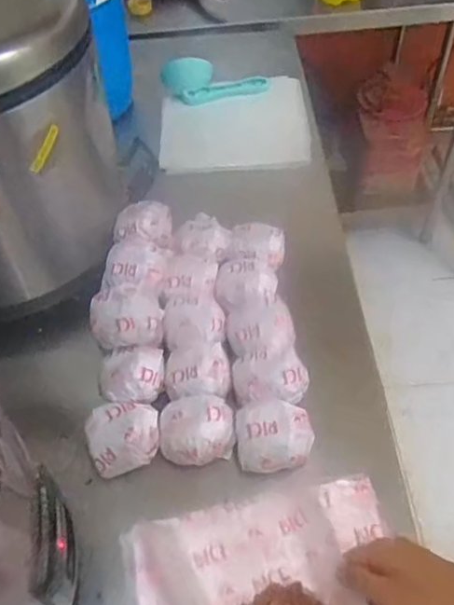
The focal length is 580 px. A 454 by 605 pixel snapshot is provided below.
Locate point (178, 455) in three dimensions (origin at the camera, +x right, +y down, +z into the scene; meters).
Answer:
(-0.053, 0.166, 0.625)

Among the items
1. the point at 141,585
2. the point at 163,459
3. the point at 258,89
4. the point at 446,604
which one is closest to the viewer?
the point at 446,604

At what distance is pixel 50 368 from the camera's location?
0.804 meters

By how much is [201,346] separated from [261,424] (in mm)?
128

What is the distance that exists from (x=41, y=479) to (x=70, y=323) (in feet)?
1.168

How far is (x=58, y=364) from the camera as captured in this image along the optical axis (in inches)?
31.84

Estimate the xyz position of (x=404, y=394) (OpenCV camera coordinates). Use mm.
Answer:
(499, 260, 1636)

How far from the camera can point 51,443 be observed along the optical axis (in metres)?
0.658

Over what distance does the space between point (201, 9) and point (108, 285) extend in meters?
0.994

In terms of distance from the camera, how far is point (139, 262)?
72.0cm

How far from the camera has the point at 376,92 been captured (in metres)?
1.771

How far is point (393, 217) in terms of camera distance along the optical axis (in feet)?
6.644

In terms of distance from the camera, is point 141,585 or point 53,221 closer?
point 141,585

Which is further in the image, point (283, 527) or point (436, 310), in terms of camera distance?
point (436, 310)

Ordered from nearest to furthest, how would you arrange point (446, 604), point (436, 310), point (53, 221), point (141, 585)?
point (446, 604) → point (141, 585) → point (53, 221) → point (436, 310)

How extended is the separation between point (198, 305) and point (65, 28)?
34.7 centimetres

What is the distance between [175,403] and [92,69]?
1.354 ft

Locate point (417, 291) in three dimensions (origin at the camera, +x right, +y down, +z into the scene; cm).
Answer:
(66.6, -3.9, 204.4)

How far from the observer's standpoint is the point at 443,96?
185.0 centimetres

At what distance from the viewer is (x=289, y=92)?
1142 millimetres

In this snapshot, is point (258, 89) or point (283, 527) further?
point (258, 89)

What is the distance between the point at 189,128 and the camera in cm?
117.4

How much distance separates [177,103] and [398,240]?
3.689 ft
